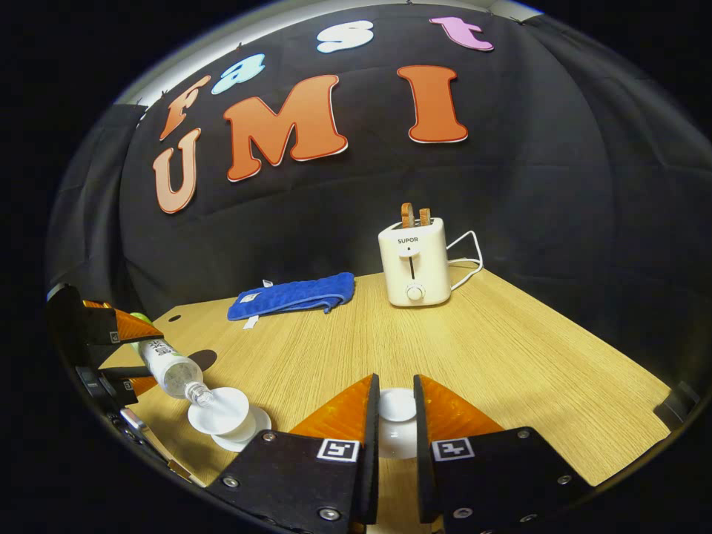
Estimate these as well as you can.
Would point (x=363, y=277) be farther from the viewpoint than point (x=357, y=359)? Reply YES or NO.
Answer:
YES
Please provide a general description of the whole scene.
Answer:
A wrist or gripper camera with a fisheye lens views a light wooden table set against a black fabric backdrop decorated with colourful letters. A white toaster and a folded blue towel rest towards the back of the table. On the left, a bottle is tilted towards a white cup, while black and orange gripper fingers appear in the foreground.
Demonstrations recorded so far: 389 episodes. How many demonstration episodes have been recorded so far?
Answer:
A total of 389 episodes have been recorded so far.
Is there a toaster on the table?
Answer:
Yes, there is.
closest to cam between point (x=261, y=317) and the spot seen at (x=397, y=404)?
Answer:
spot seen at (x=397, y=404)
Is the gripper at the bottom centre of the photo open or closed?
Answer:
Partly open.
